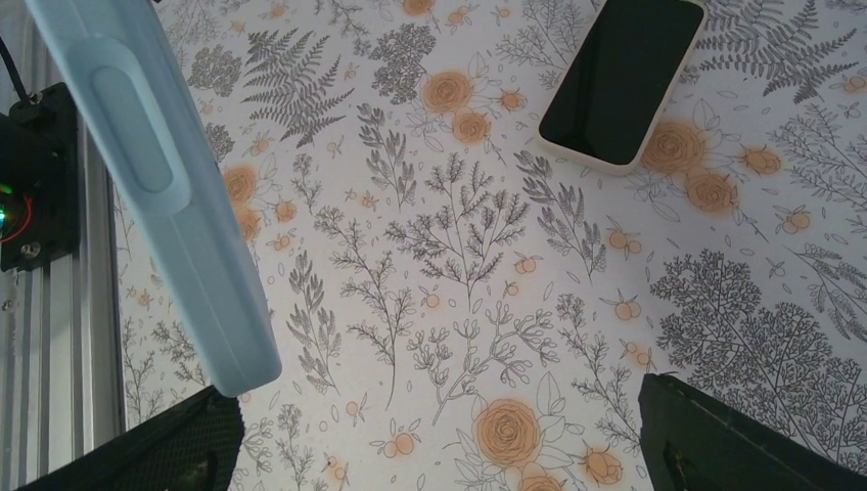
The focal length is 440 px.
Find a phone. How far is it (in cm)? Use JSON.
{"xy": [615, 86], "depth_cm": 31.3}
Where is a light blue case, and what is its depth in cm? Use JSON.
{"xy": [103, 35], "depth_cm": 6.5}
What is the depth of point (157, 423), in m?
0.074
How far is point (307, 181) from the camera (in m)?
0.360
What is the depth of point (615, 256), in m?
0.287
